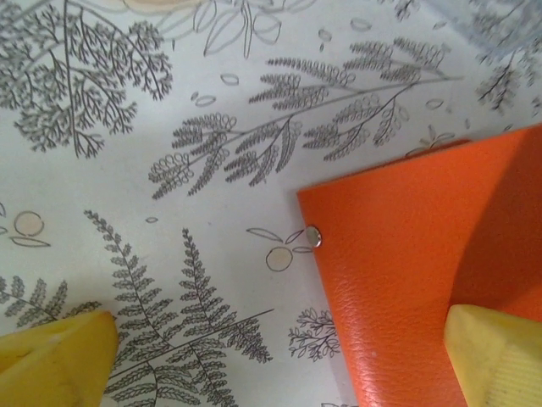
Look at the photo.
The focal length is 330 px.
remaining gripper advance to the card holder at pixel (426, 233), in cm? It's 1.0 cm.
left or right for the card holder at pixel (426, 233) right
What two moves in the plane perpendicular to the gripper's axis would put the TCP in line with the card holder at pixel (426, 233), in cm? Move the gripper 4.1 cm right and 2.4 cm up.
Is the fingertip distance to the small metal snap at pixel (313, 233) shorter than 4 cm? yes
